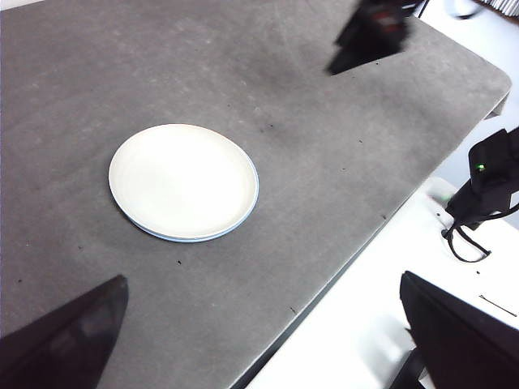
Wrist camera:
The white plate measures 0.207m across.
